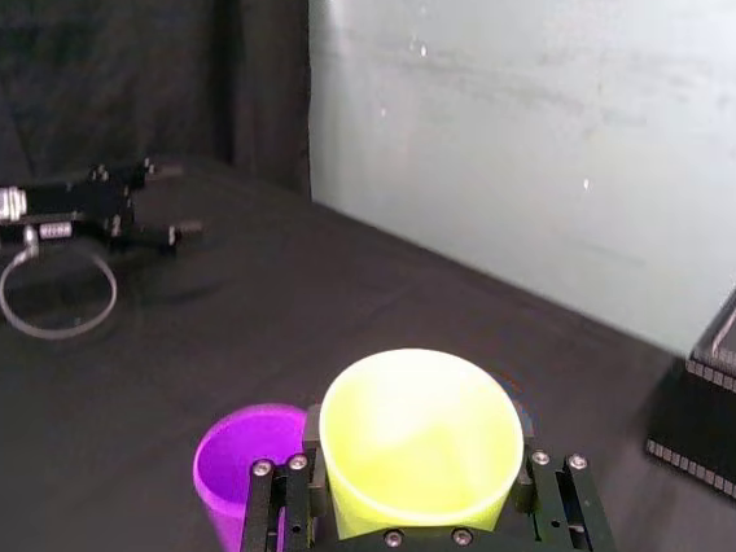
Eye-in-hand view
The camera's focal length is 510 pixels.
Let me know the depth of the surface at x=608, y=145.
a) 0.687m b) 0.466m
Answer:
a)
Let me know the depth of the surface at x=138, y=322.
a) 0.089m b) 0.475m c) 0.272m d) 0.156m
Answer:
b)
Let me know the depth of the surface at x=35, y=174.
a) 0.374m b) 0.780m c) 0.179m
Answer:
b)
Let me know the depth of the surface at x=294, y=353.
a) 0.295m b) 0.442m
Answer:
b)
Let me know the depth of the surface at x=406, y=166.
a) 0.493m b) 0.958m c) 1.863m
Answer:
b)
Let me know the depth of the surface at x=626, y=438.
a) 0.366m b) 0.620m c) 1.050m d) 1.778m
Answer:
a)
